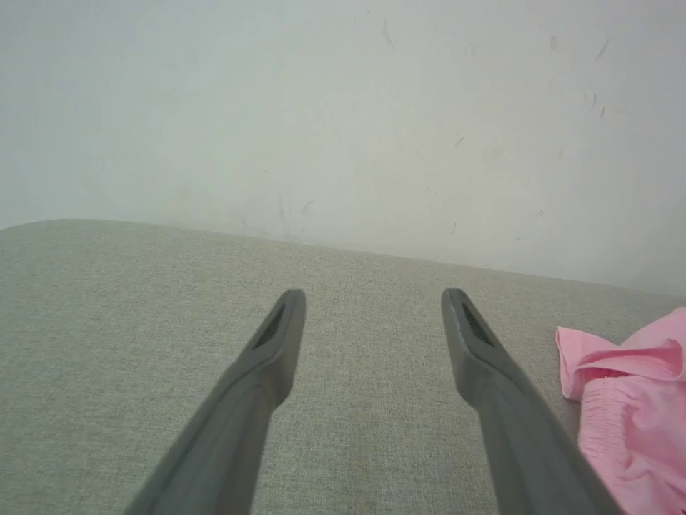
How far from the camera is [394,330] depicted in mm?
283

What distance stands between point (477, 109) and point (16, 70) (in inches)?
23.88

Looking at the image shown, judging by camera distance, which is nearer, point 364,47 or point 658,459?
point 658,459

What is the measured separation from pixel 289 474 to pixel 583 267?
1.875 feet

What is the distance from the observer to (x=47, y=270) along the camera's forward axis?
331mm

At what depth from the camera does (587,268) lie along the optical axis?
549 millimetres

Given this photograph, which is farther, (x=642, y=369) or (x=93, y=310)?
(x=93, y=310)

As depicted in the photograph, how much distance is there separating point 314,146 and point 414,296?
27.1 centimetres

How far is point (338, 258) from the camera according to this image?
15.42 inches

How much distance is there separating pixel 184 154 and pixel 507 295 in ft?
1.53

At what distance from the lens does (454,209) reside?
51.8cm

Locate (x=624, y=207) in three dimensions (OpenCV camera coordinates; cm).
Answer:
(43.1, -7.6, 48.7)

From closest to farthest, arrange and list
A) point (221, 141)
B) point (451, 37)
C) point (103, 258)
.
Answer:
point (103, 258), point (451, 37), point (221, 141)

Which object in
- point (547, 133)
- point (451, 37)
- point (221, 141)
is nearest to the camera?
point (451, 37)

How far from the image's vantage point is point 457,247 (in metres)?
0.55

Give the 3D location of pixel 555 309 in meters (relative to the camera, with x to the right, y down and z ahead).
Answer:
(0.215, 0.053, 0.336)

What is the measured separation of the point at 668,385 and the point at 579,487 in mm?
211

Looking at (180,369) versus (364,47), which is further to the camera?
(364,47)

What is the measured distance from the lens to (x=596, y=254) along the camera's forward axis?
53.3 cm

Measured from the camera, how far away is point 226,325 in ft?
0.91

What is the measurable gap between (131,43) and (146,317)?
0.37 m

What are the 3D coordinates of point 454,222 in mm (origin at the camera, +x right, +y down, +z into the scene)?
(173, -55, 530)

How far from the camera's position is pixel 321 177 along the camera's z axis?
515 mm
